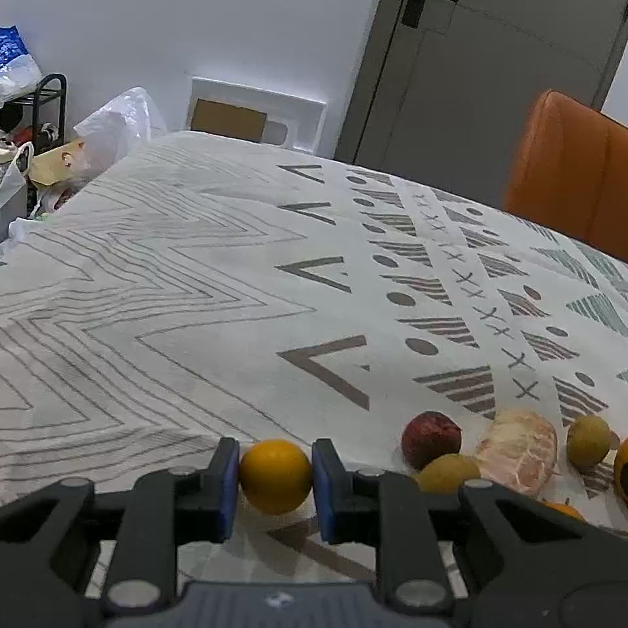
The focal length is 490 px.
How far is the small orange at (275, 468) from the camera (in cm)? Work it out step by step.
Actual size ≈ 2.1 cm
Endpoints: (275, 439), (275, 514)
Size in the image = 514 - 439 = 75 px
Depth = focal length × actual size / size in the image = 490 × 2.1 / 75 = 13.7 cm
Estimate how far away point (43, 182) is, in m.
1.38
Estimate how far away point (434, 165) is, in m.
1.59
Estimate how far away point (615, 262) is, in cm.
47.9
